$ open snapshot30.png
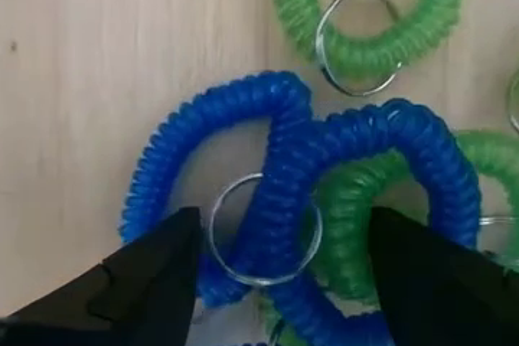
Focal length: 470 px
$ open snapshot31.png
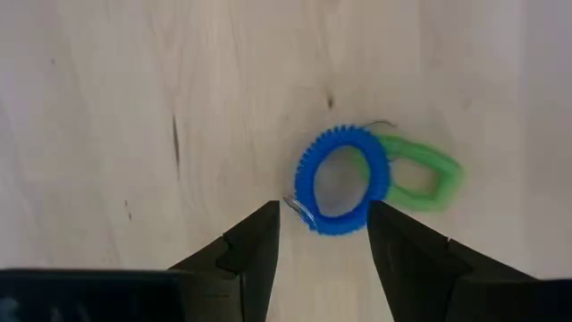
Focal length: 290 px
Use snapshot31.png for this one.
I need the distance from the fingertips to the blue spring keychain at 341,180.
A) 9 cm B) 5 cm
B) 5 cm
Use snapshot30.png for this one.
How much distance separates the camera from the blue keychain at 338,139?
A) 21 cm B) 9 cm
B) 9 cm
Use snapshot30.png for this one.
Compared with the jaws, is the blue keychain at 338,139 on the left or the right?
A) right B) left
A) right
